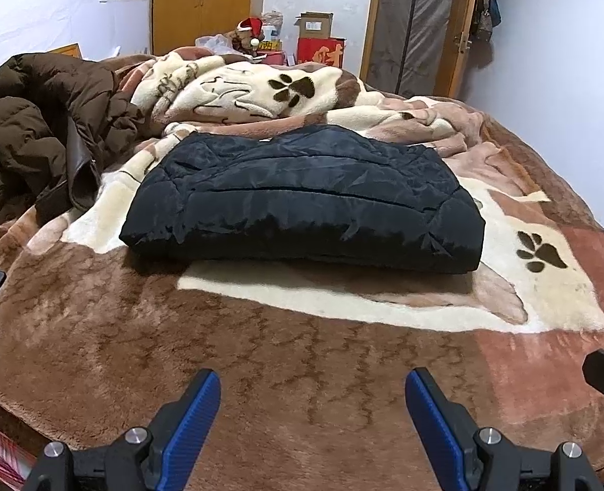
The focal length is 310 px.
Based on this photo, what's the distance between point (389, 334) and point (70, 142) (centimeters)? Round it. Just the number.
Answer: 66
Say the depth of point (444, 102). Report lengths in centimeters. Round it. Just the number.
Answer: 89
What's the depth to point (358, 305) (centimeters)? Round it. Just the number.
Answer: 37
I need the actual distance from point (358, 305) to point (444, 102), not the on-screen one. Report lengths in centimeters. Round it. Just the number.
Answer: 87
Is point (453, 411) at a shallower depth than point (232, 453)? Reply YES or NO.
Answer: YES.
Given point (176, 396) and point (389, 334), return the one closer to the camera.
Answer: point (176, 396)
How far off is point (70, 142) from whoever took this picture (centimeters)? Round it. Just the number.
Answer: 47
